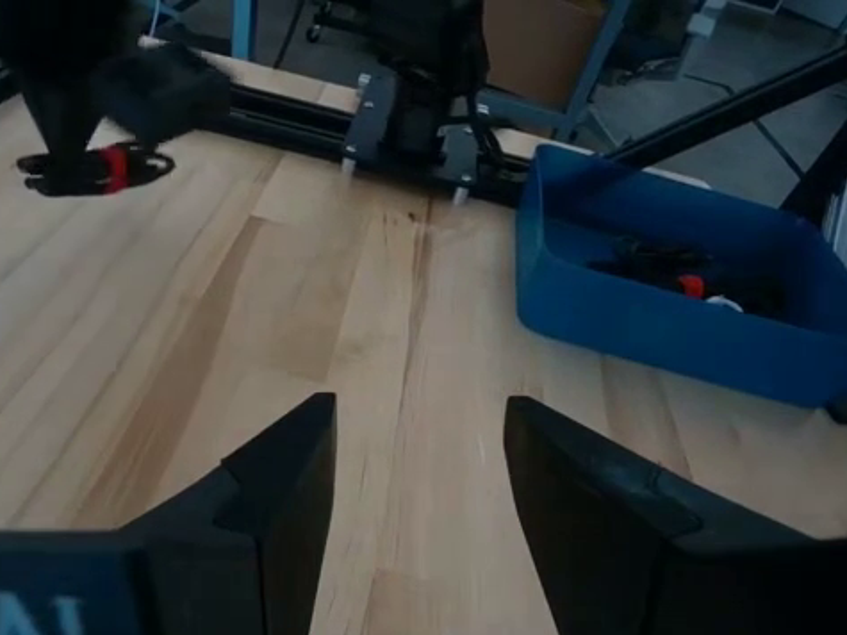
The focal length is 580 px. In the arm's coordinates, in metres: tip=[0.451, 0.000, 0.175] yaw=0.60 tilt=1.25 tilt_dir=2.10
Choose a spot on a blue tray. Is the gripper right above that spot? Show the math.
Blue tray: at (794, 359)
Going straight down, the gripper lands: below the image
Gap right in the image ≈ 0.305 m
Gap up in the image ≈ 0.216 m
Image right, in the arm's axes = (cos(yaw), sin(yaw)) = (cos(0.60), sin(0.60)) = (0.825, 0.565)
Image up, in the arm's axes = (-sin(yaw), cos(yaw)) = (-0.565, 0.825)
Move = gap right * image right + gap up * image up = 0.305 * (0.825, 0.565) + 0.216 * (-0.565, 0.825) = (0.130, 0.351) m
New position = tip + move = (0.451, 0.000) + (0.130, 0.351) = (0.581, 0.351) m
Length of the move = sqrt(0.130^2 + 0.351^2) = 0.374 m
Lined up (within 0.02 m)? 0.374 >= 0.02, so no
